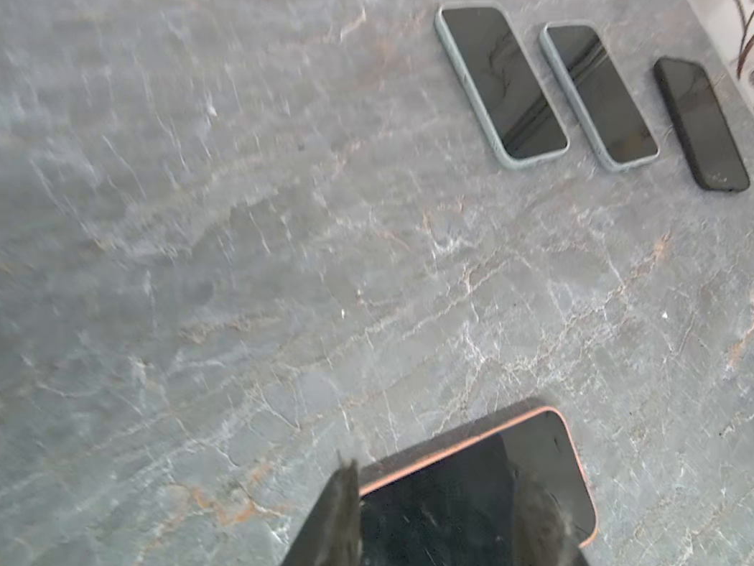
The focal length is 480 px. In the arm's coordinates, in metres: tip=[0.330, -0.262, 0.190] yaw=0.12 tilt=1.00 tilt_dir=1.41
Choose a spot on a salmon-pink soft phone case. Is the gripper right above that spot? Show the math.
Salmon-pink soft phone case: pixel (449, 451)
Going straight down, the gripper lands at: (288, 488)
Gap right in the picture ≈ 0.085 m
Gap up in the picture ≈ 0.017 m
Picture right, in the arm's axes = (cos(yaw), sin(yaw)) = (cos(0.12), sin(0.12)) = (0.993, 0.120)
Picture up, in the arm's axes = (-sin(yaw), cos(yaw)) = (-0.120, 0.993)
Move = gap right × picture right + gap up × picture up = 0.085 × (0.993, 0.120) + 0.017 × (-0.120, 0.993) = (0.082, 0.027) m
Target = tip + move = (0.330, -0.262) + (0.082, 0.027) = (0.412, -0.235) m
Distance to move = √(0.082² + 0.027²) = 0.086 m
Lined up (within 0.02 m)? 0.086 ≥ 0.02, so no
